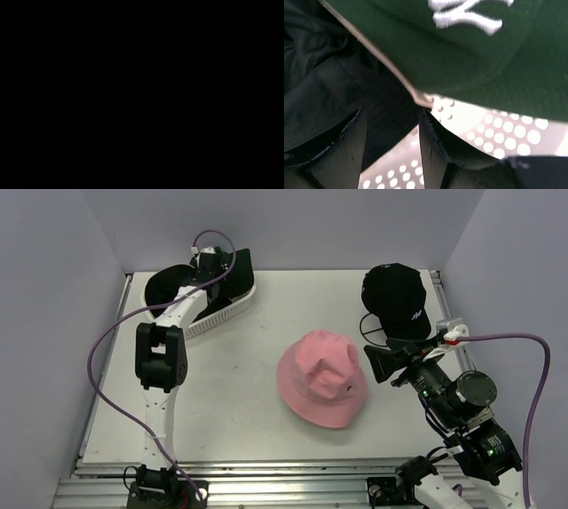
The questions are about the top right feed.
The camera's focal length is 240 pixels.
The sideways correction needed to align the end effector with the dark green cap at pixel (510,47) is 56mm to the right.
